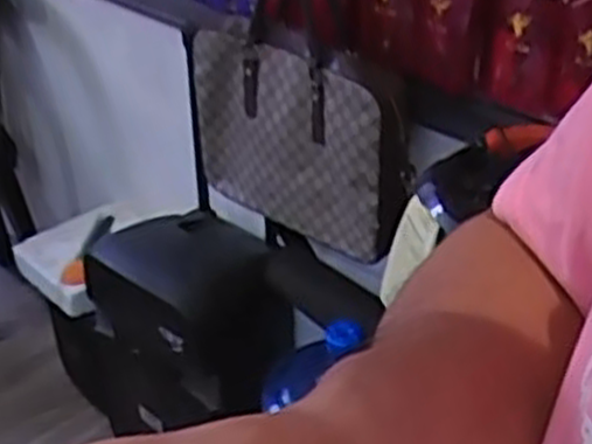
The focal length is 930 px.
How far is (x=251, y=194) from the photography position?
4.580ft

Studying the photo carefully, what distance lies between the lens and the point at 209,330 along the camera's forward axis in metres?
1.51

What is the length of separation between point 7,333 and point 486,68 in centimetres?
138.3

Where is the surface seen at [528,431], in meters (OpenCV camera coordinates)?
(0.079, 0.071, 0.312)

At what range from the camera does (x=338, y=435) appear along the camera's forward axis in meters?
0.21

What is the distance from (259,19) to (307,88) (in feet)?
0.40

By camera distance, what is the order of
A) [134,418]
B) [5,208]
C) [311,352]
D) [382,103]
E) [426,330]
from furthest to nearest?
[5,208] → [134,418] → [311,352] → [382,103] → [426,330]

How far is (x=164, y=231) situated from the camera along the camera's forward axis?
63.23 inches

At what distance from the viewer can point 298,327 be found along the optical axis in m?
1.55

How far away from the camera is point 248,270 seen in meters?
1.54

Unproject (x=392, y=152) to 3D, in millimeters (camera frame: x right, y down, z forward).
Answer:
(125, -89, 1194)

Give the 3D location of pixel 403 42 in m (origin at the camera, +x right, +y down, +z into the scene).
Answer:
(0.135, -0.224, 1.163)

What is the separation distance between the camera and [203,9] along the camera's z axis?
1.49 meters

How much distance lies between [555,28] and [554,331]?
2.407 feet

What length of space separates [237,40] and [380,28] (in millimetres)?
213

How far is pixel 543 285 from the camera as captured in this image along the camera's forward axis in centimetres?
36.0

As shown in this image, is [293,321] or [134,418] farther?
[134,418]

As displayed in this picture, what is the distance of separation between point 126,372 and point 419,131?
767mm

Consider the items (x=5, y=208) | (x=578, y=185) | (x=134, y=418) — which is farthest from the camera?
(x=5, y=208)

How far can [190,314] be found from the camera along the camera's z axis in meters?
1.49

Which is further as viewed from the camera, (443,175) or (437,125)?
(437,125)

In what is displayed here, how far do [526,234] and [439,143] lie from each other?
0.83 m

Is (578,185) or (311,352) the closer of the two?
(578,185)
